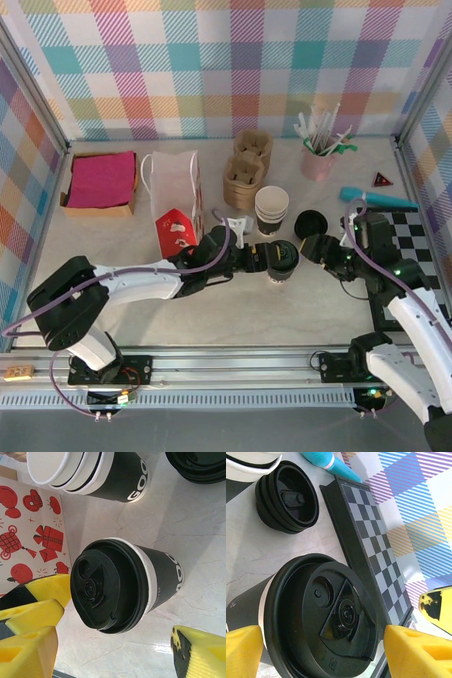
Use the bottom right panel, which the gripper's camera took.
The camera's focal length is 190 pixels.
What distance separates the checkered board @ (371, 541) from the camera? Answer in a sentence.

The camera is 16.5 inches from the checkered board @ (371, 541).

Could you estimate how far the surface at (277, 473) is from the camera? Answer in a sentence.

It's about 8.4 inches away.

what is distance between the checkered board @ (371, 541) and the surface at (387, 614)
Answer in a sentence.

The distance is about 6.2 inches.

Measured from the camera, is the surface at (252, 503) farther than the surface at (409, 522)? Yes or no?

No.

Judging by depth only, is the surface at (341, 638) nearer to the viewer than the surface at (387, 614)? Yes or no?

Yes.

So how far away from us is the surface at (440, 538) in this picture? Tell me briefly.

Around 20.8 inches.

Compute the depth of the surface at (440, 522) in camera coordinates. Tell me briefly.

Around 20.5 inches.

